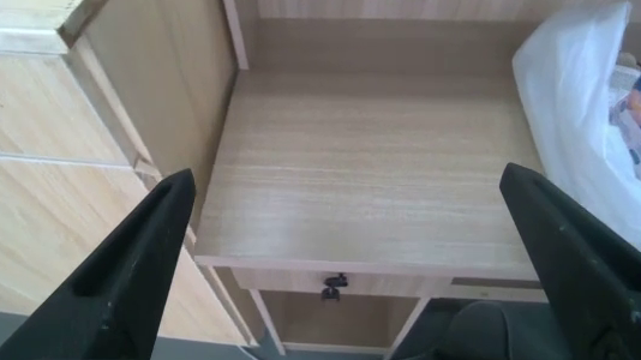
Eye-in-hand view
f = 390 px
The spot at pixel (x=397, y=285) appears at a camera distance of 46 centimeters.
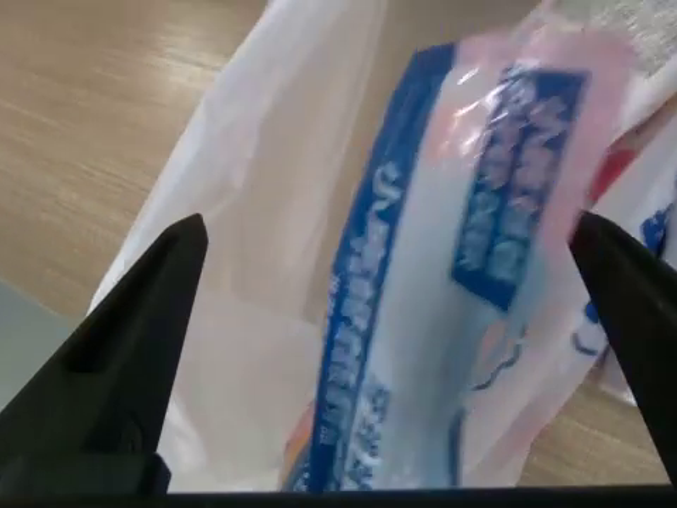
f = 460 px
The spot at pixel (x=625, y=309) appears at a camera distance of 10 centimeters.
